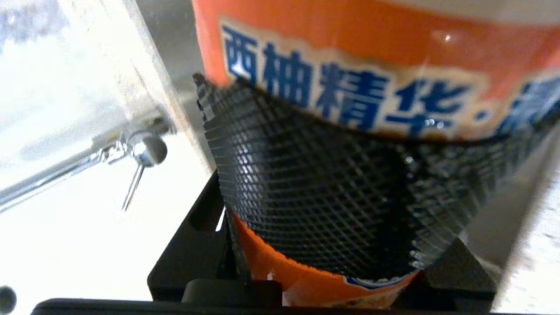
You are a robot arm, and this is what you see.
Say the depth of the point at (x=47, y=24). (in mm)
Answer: Roughly 370 millimeters
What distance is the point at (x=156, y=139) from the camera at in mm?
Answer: Roughly 384 millimeters
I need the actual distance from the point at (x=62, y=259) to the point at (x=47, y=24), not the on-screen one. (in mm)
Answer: Roughly 361 millimeters
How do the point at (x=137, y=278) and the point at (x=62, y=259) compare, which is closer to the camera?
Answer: The point at (x=62, y=259)
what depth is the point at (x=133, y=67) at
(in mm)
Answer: Roughly 438 millimeters
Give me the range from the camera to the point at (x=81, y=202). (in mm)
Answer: Roughly 458 millimeters
